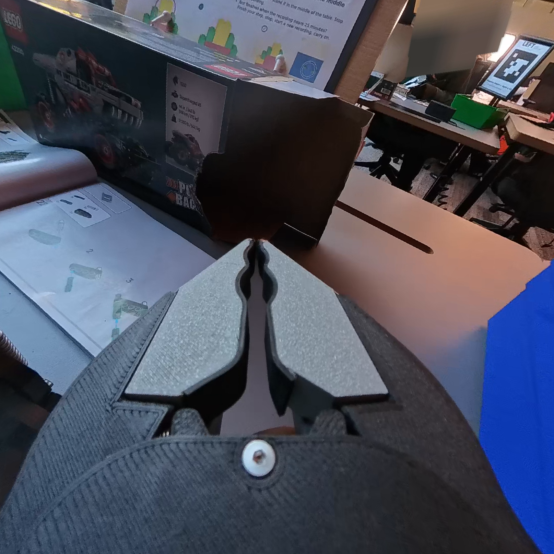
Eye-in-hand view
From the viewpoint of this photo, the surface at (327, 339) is 81 mm away.
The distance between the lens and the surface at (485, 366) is 258 mm.
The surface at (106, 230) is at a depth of 245 mm.
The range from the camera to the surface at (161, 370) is 68 mm.
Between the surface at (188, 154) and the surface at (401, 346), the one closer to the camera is the surface at (401, 346).
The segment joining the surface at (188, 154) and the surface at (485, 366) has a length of 318 mm.
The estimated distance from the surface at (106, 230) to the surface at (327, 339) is 247 mm.
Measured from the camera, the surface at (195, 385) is 65 mm away.
